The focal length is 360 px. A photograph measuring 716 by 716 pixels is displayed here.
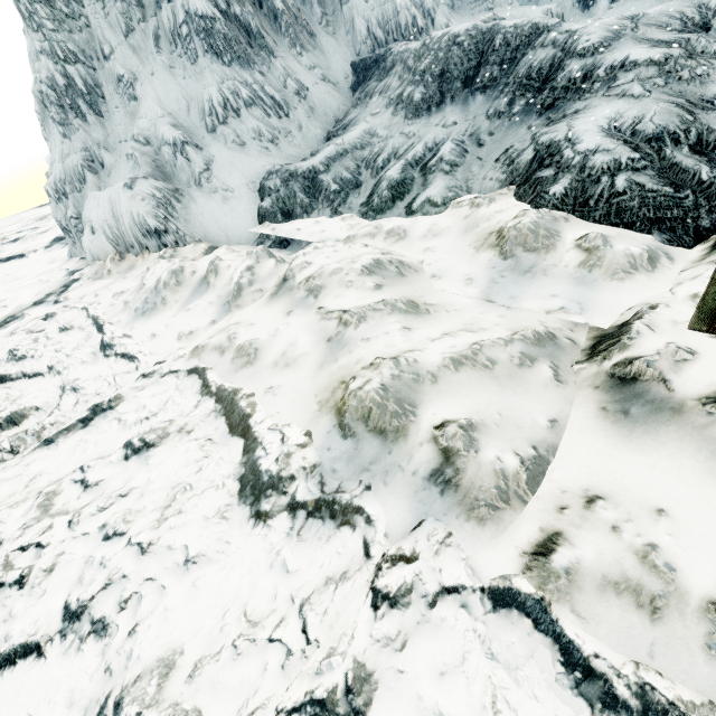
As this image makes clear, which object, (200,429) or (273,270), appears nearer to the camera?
(200,429)

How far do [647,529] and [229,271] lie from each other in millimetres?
9914

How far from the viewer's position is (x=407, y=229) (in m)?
9.32

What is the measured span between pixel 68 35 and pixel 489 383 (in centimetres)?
1978

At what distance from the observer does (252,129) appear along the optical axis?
14.0m

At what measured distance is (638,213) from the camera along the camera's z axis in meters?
6.97

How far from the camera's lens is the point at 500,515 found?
13.0ft

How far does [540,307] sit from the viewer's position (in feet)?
20.8

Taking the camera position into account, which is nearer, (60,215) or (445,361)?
(445,361)

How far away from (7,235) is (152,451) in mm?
26602

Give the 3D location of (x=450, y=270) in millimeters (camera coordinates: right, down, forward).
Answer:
(2008, -1911, 7789)

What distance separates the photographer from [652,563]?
10.4 feet

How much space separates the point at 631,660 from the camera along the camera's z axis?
2920 millimetres

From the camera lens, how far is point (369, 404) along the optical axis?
489 centimetres

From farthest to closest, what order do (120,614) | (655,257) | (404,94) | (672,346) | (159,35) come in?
(159,35)
(404,94)
(655,257)
(672,346)
(120,614)

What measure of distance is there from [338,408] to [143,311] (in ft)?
24.5

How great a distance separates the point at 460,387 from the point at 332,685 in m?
3.52

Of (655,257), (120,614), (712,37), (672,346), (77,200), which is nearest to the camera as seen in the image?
(120,614)

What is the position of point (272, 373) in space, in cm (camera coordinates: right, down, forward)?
(-157, 28, 658)

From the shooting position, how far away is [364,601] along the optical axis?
144 inches

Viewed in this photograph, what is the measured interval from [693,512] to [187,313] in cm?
997

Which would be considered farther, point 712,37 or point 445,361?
point 712,37

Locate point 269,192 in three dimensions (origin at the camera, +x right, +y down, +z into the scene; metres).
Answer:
(-3.12, -5.79, 12.57)
